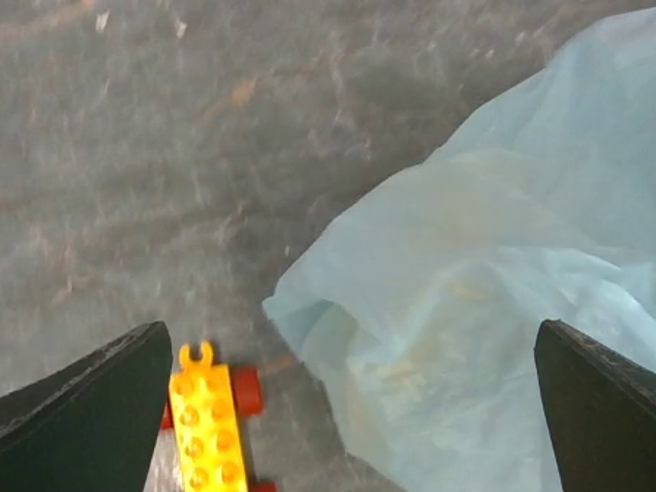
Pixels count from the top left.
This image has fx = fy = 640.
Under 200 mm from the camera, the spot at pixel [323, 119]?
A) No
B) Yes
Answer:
A
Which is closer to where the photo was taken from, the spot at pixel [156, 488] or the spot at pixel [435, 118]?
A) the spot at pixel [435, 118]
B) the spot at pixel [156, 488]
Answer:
B
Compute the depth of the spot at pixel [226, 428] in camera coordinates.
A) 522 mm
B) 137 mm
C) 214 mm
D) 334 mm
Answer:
D
